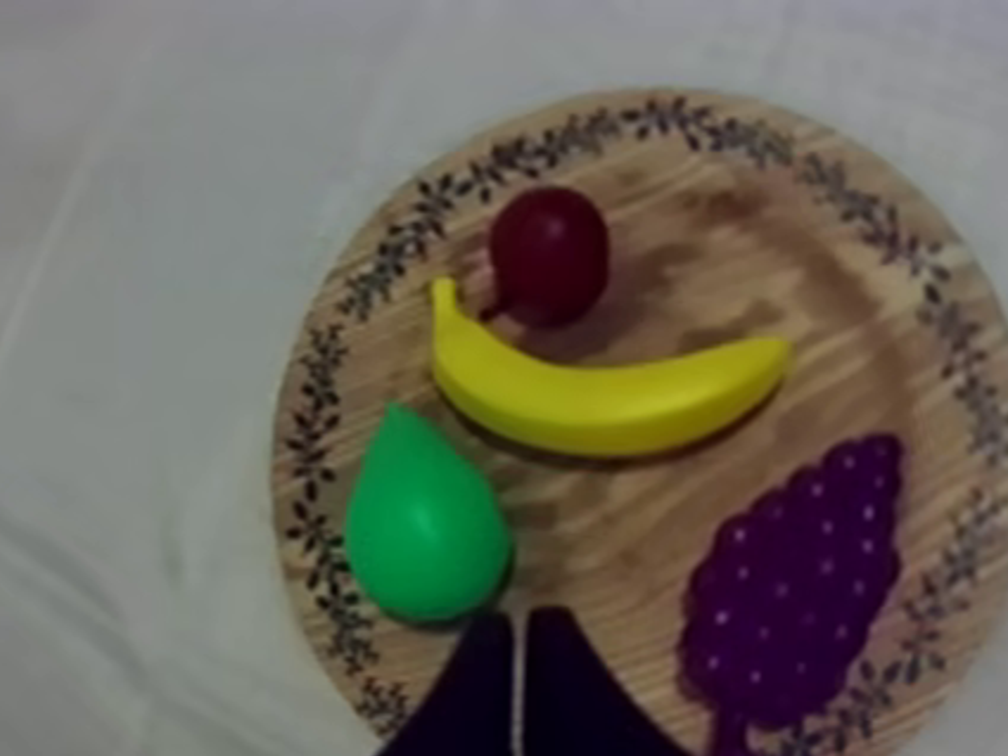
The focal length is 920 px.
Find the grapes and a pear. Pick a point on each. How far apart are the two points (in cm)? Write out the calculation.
Grapes: pixel (793, 593), depth ≈ 30.0 cm
Pear: pixel (428, 520), depth ≈ 33.7 cm
Gap across the image ≈ 12.8 cm
Depth gap = 33.7 - 30.0 = 3.7 cm
Straight-line distance = √(gap across the image² + depth gap²) = √(12.8² + 3.7²) = 13.3 cm
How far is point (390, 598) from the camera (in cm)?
34.6
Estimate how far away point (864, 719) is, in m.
0.321
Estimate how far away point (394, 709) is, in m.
0.378
